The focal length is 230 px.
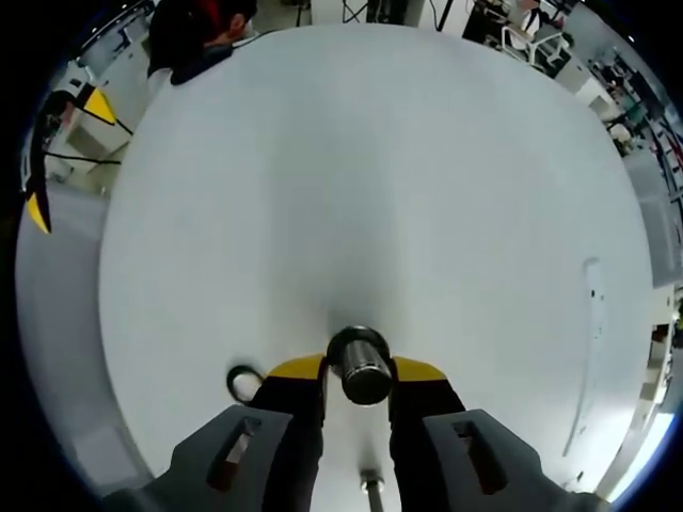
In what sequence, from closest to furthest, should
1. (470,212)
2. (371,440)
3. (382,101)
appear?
(371,440) < (470,212) < (382,101)

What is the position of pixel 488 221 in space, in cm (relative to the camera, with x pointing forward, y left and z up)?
(15.6, -11.2, 3.2)

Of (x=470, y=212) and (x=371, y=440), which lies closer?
(x=371, y=440)

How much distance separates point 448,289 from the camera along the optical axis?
0.477ft

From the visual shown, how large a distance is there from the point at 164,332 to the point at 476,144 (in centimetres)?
32.5

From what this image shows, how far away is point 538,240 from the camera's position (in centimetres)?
15.5

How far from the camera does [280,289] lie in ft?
0.470

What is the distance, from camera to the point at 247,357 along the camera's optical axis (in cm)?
13.4

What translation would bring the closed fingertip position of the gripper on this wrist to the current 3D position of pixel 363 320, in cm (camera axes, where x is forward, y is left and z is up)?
(1.5, -0.5, 2.4)

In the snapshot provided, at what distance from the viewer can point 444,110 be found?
17.9 centimetres

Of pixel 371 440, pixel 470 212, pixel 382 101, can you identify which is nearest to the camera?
pixel 371 440

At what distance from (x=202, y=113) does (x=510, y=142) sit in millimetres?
345

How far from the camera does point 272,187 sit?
0.157 metres

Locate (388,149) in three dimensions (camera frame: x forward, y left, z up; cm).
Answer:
(16.5, -3.2, 8.9)

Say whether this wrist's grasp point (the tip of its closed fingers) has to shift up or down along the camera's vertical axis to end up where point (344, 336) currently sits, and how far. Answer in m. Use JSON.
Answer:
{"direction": "up", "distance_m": 0.018}

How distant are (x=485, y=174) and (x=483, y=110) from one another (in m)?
0.105

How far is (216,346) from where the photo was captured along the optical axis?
0.134 meters

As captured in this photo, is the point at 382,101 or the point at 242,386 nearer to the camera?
the point at 242,386

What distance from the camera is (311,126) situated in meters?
0.169

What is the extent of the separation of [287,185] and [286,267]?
0.062 meters

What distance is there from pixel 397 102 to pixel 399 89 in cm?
2.7

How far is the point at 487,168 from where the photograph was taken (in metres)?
0.167

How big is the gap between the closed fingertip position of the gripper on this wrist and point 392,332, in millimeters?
32

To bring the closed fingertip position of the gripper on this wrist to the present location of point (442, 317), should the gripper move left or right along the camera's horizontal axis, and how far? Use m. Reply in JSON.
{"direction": "right", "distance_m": 0.059}

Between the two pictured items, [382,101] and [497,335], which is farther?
[382,101]

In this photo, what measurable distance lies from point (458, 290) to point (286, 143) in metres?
0.176

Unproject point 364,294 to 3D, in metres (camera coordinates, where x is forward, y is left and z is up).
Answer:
(0.144, -0.010, -0.022)
